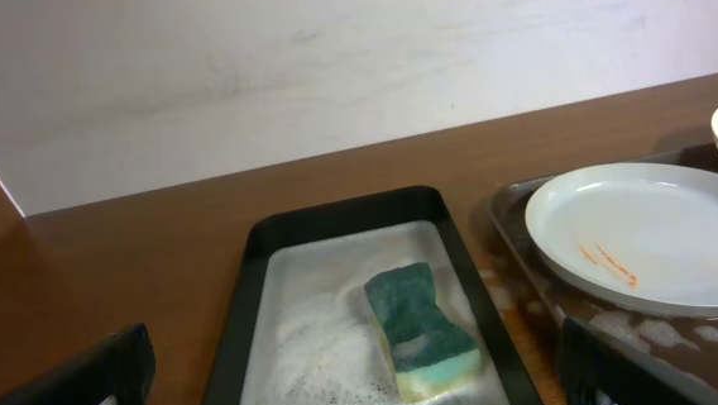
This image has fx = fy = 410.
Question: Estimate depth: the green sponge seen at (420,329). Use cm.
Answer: 26.5 centimeters

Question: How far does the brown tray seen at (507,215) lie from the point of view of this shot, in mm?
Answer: 402 millimeters

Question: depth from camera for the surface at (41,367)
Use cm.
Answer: 35.4 centimeters

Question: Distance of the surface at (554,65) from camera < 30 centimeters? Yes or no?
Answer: no

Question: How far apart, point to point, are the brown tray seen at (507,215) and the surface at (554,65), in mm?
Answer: 303 millimeters

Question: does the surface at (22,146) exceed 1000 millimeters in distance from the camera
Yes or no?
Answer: no

